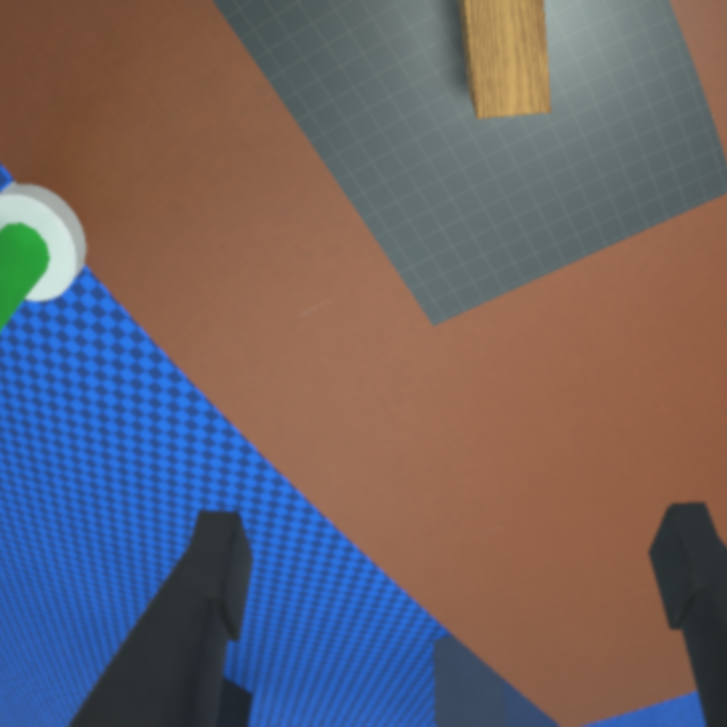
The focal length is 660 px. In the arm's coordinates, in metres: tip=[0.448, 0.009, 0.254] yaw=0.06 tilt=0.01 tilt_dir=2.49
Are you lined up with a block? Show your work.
Block: pixel (505, 57)
Spot straight below the gripper: (425, 105)
Error right in the image ≈ 0.041 m
Error up in the image ≈ 0.043 m
Image right, in the arm's axes = (cos(yaw), sin(yaw)) = (cos(0.06), sin(0.06)) = (0.998, 0.060)
Image up, in the arm's axes = (-sin(yaw), cos(yaw)) = (-0.060, 0.998)
Move = error right × image right + error up × image up = 0.041 × (0.998, 0.060) + 0.043 × (-0.060, 0.998) = (0.038, 0.045) m
Target = tip + move = (0.448, 0.009) + (0.038, 0.045) = (0.486, 0.054) m
Distance to move = √(0.038² + 0.045²) = 0.059 m
Lined up (within 0.02 m)? 0.059 ≥ 0.02, so no
